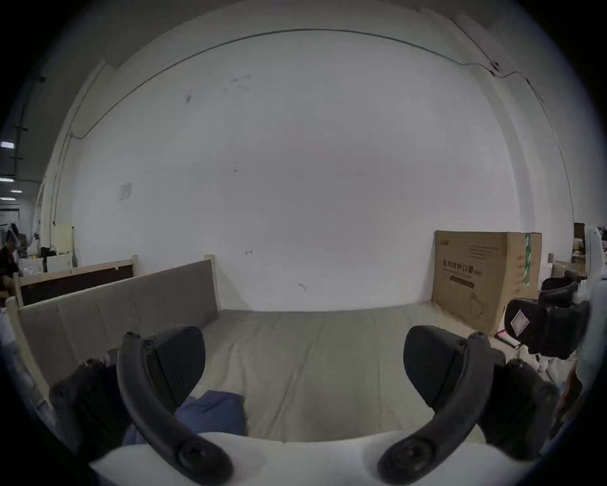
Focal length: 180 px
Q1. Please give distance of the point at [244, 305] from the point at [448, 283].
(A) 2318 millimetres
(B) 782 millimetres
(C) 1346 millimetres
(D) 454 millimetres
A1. (C) 1346 millimetres

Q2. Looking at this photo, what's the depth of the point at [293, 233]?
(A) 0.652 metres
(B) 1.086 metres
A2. (B) 1.086 metres

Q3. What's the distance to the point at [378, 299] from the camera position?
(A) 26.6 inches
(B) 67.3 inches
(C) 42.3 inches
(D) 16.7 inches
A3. (C) 42.3 inches

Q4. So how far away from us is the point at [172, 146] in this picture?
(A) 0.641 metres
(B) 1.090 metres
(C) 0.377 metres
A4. (B) 1.090 metres

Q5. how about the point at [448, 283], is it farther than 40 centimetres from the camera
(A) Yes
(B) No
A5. (A) Yes

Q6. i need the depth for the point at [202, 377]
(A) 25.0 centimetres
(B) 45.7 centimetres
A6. (B) 45.7 centimetres

